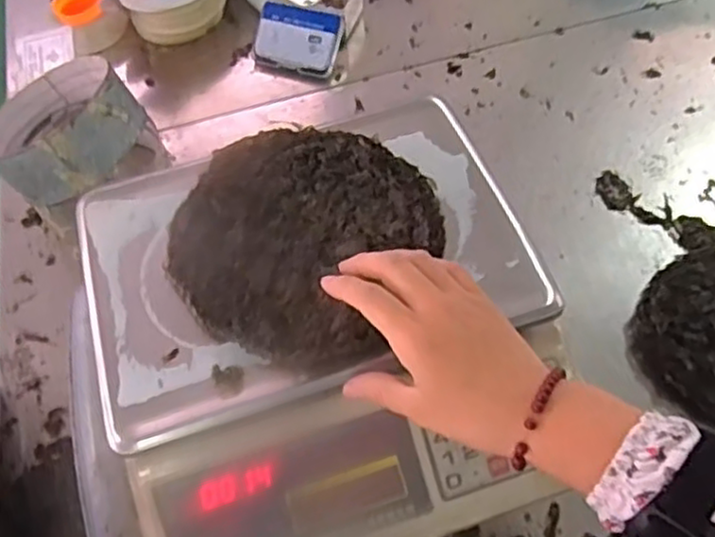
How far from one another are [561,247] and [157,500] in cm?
59.3

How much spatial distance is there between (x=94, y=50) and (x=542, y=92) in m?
0.711

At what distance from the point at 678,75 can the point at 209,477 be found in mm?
896

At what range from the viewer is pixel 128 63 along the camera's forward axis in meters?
1.141

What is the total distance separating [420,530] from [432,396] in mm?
172

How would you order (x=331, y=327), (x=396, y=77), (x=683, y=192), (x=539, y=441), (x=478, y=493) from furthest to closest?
(x=396, y=77)
(x=683, y=192)
(x=478, y=493)
(x=331, y=327)
(x=539, y=441)

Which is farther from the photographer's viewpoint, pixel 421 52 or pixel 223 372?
pixel 421 52

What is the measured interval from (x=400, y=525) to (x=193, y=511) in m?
0.147

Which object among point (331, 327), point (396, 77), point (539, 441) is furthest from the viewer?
point (396, 77)

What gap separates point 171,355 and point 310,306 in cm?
10.4

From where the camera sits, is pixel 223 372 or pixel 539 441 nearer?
pixel 539 441

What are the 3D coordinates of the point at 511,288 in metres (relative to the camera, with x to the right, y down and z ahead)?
(0.109, 0.014, 0.516)

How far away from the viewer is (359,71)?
1076mm

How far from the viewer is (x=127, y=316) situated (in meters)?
0.512

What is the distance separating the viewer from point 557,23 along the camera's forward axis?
1105mm

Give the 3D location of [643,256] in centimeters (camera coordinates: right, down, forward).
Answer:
(33.7, -1.5, 86.4)

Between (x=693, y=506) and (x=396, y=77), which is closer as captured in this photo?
(x=693, y=506)

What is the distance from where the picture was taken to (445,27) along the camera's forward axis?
1121 millimetres

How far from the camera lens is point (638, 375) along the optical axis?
79.3 centimetres

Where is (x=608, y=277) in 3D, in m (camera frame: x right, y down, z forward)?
(0.295, 0.009, 0.859)

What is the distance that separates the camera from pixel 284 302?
49.0 cm

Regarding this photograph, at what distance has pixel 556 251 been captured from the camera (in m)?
0.893

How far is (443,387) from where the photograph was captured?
38.7 cm
